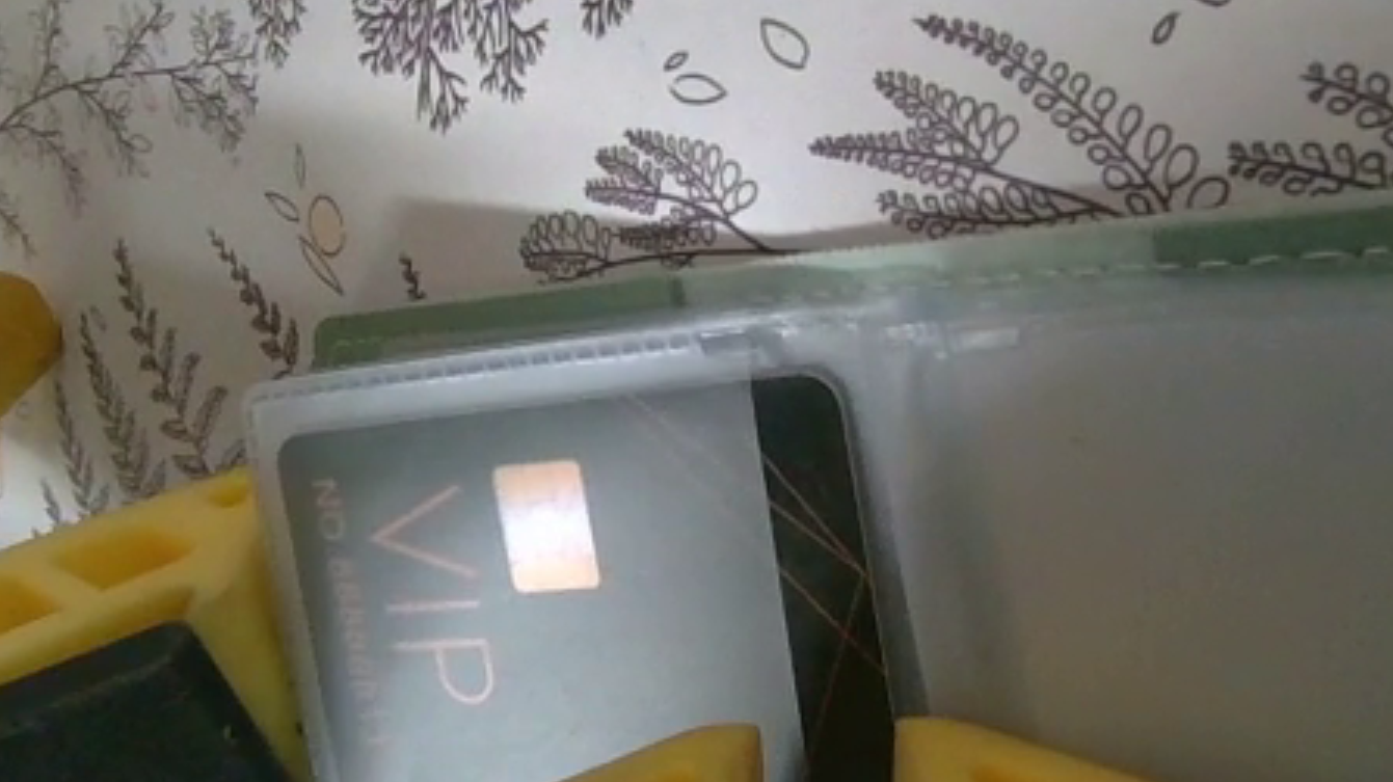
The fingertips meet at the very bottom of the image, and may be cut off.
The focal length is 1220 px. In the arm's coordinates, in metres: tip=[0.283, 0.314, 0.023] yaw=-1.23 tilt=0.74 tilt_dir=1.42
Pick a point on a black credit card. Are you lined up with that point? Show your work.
Black credit card: at (814, 506)
Going straight down, the gripper lands at: (838, 773)
Error right in the image: about -0.001 m
Error up in the image: about 0.021 m
Image right, in the arm's axes = (cos(yaw), sin(yaw)) = (cos(-1.23), sin(-1.23)) = (0.334, -0.942)
Image up, in the arm's axes = (-sin(yaw), cos(yaw)) = (0.942, 0.334)
Move = error right * image right + error up * image up = -0.001 * (0.334, -0.942) + 0.021 * (0.942, 0.334) = (0.019, 0.008) m
Target = tip + move = (0.283, 0.314) + (0.019, 0.008) = (0.302, 0.322) m
Distance to move = sqrt(0.019^2 + 0.008^2) = 0.021 m
Lined up (within 0.02 m)? 0.021 >= 0.02, so no
